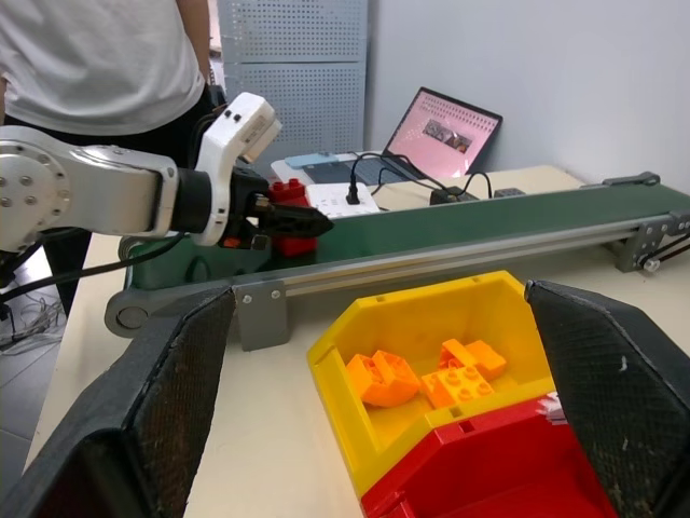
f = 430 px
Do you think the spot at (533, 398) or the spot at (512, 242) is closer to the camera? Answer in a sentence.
The closer one is the spot at (533, 398).
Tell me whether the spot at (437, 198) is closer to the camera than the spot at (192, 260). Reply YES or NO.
NO.
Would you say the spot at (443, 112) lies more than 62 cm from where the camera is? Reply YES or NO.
YES.
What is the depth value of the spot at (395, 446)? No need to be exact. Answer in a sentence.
Its depth is about 24 cm.
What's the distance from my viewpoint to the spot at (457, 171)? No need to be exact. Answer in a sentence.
It's roughly 103 cm from the lens.
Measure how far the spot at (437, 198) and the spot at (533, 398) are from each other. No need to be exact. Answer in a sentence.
My estimate is 44 cm.
